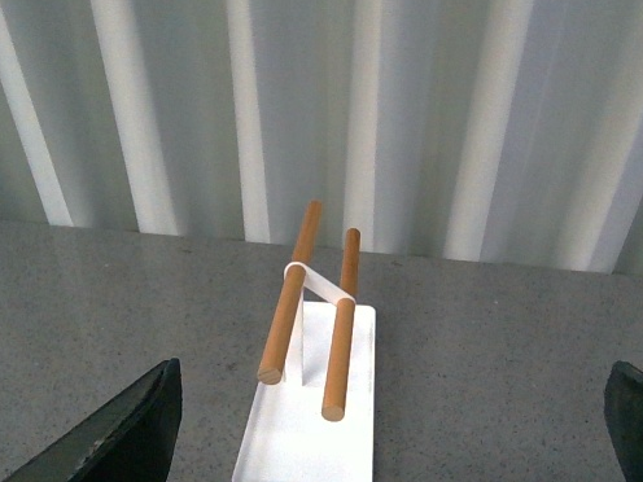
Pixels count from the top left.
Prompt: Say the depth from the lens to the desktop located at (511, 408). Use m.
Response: roughly 0.464 m

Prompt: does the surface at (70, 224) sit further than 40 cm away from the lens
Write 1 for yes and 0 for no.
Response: 1

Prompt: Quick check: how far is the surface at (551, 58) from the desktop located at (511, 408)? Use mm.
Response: roughly 384 mm

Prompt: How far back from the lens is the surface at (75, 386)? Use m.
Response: roughly 0.480 m

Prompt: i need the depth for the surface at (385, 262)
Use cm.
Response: roughly 70.2 cm

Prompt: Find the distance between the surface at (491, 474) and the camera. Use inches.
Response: roughly 15.7 in

